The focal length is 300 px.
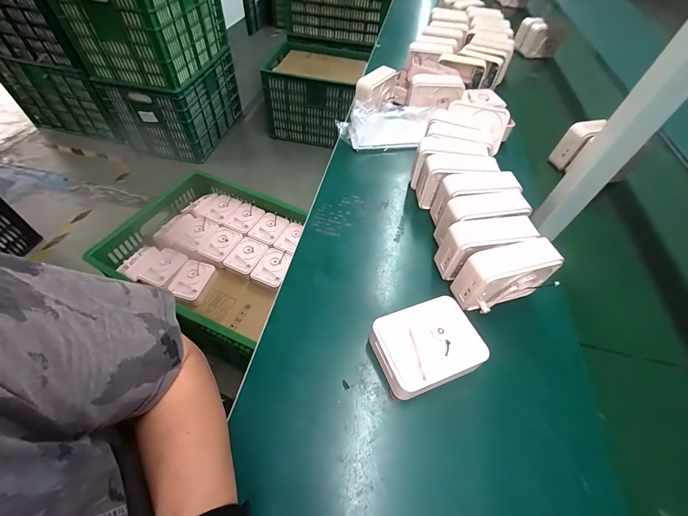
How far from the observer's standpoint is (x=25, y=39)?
1.414 metres

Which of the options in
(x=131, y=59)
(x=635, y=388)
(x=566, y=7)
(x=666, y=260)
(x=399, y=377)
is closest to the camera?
(x=399, y=377)

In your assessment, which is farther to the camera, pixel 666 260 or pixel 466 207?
pixel 666 260

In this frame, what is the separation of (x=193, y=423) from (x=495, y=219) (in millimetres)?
445

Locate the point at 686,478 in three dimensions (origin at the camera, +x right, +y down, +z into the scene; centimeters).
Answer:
(39.1, 25.2, 34.8)

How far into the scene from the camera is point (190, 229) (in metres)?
1.015

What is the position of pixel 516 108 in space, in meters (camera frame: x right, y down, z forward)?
(0.669, -0.580, 1.184)

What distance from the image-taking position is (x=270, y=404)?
1.249 feet

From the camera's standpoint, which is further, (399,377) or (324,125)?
(324,125)

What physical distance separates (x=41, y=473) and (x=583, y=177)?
630 millimetres

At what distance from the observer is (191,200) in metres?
1.118

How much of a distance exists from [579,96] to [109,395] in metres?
1.465

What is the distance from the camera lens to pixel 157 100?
1.475 metres

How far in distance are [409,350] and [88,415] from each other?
303mm

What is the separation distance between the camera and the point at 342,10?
1.815m

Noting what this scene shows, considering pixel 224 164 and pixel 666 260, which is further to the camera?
pixel 224 164

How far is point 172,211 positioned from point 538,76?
1414 mm

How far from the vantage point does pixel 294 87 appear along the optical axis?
65.72 inches

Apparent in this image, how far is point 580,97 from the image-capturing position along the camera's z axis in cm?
106.6

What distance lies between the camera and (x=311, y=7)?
1821 mm

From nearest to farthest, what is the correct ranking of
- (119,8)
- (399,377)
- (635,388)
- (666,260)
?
(399,377)
(635,388)
(666,260)
(119,8)

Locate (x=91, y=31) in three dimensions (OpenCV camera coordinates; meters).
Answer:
(-1.044, -0.935, 1.255)

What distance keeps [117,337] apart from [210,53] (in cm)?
181.8
